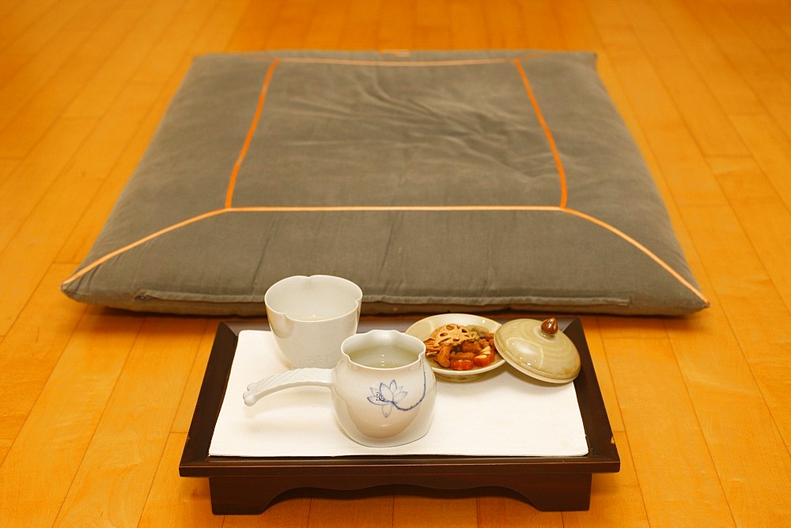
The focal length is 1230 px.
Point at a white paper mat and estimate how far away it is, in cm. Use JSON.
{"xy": [452, 425], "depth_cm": 102.1}
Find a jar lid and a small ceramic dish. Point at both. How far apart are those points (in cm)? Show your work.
Jar lid: at (539, 349), depth ≈ 104.8 cm
Small ceramic dish: at (463, 321), depth ≈ 110.7 cm
Offset in the image plane ≈ 6.4 cm
Depth offset = 110.7 − 104.8 = 5.9 cm
Distance = √(offset in the image plane² + depth offset²) = √(6.4² + 5.9²) = 8.7 cm
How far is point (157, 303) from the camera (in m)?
1.27
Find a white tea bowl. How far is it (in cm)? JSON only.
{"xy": [312, 317], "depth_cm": 108.2}
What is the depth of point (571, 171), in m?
1.38
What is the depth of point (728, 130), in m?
1.76
